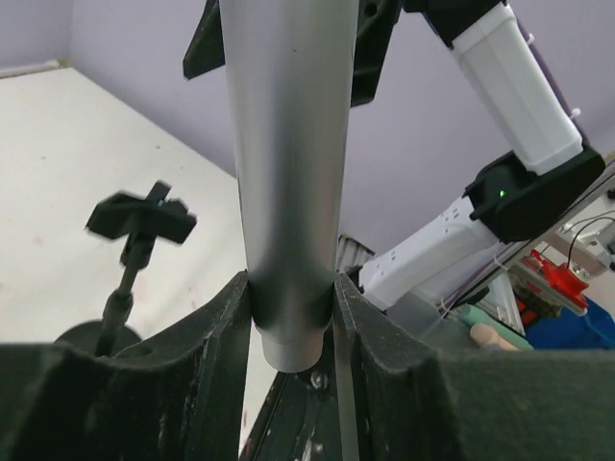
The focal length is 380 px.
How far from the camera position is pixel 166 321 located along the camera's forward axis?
53.2 cm

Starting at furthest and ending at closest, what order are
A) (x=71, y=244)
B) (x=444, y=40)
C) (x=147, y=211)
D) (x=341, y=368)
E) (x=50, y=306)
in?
(x=71, y=244)
(x=50, y=306)
(x=444, y=40)
(x=147, y=211)
(x=341, y=368)

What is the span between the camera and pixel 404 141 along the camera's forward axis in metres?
0.751

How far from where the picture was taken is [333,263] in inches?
5.05

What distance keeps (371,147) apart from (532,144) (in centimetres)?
41.9

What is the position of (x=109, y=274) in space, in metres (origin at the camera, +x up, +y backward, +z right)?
(-0.056, -0.535, -0.288)

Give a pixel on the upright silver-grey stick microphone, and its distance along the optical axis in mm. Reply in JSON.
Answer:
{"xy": [289, 144], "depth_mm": 93}

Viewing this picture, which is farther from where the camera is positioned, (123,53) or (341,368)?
(123,53)

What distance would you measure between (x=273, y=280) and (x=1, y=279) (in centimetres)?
50.2

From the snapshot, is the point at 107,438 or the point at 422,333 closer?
the point at 107,438

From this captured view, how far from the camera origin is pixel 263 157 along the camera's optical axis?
0.096 meters

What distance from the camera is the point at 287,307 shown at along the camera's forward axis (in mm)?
126

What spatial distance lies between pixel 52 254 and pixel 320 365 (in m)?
0.427

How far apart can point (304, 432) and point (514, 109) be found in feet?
1.563

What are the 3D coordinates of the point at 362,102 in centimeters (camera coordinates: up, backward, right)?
(9.8, -27.8, 3.9)

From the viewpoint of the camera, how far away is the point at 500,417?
3.0 cm

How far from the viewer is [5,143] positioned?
597 millimetres

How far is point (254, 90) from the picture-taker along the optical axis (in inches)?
3.42
